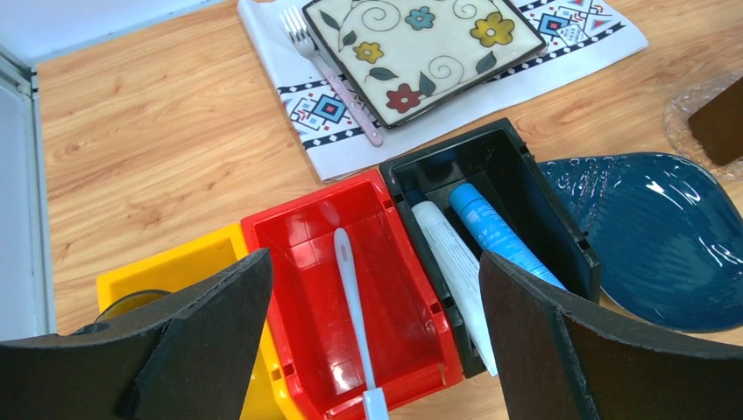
| the red bin located at (308, 208) forward distance from tips along the tool axis (centimetres) | 12.1 |
| remaining stroke from the gripper tips to the toothbrush located at (350, 293) (centimetres) | 7.1 |
| lateral correction for the red bin located at (308, 208) | left |
| left or right from the fingertips to the toothbrush located at (350, 293) | left |
